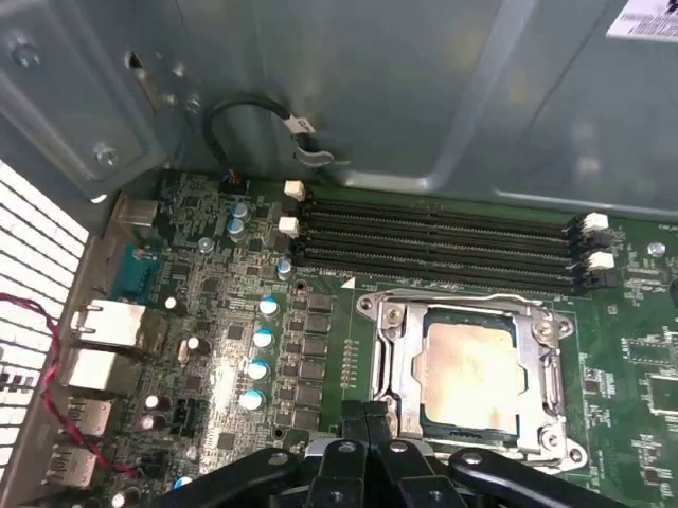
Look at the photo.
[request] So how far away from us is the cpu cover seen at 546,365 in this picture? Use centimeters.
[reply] Roughly 18.6 cm
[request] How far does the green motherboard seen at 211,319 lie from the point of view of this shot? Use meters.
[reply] Roughly 0.195 m
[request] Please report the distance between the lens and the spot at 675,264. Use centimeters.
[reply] Roughly 21.1 cm
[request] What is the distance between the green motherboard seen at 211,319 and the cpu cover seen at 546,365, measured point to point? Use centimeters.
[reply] Roughly 15.3 cm
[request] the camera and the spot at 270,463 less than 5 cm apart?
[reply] No
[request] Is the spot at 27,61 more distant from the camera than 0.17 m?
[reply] No
